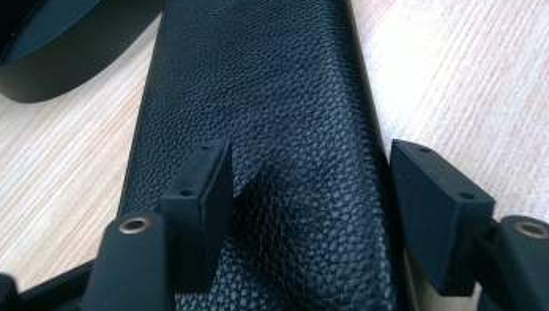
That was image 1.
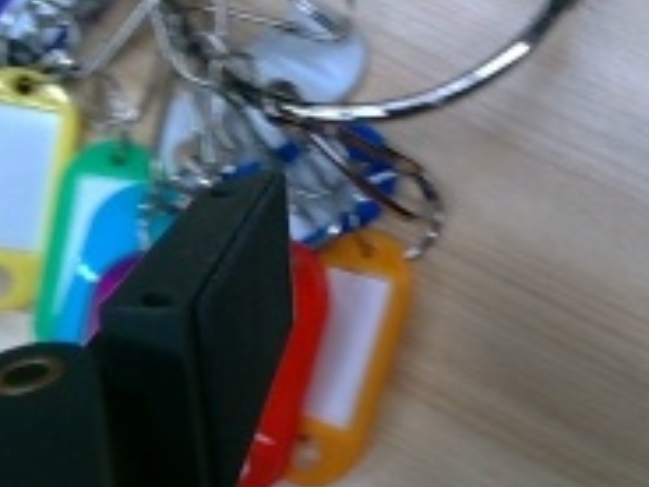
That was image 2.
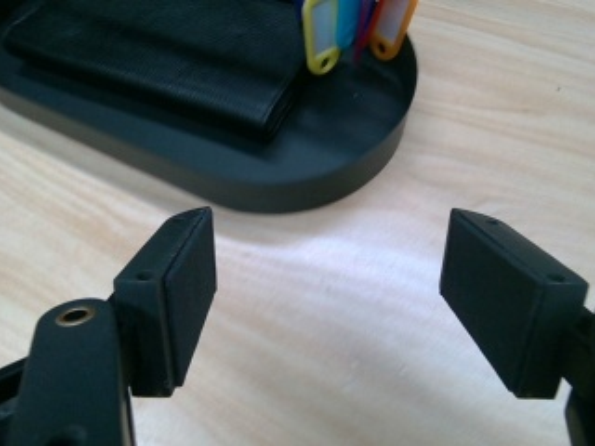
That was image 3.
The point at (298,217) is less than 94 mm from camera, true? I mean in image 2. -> No.
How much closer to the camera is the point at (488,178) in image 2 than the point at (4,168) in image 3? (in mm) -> 78
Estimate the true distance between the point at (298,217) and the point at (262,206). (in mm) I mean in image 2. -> 53
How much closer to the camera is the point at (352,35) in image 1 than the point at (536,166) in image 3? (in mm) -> 89
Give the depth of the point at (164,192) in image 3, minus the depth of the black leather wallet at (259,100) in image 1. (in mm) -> 97
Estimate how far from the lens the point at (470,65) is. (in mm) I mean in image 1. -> 122
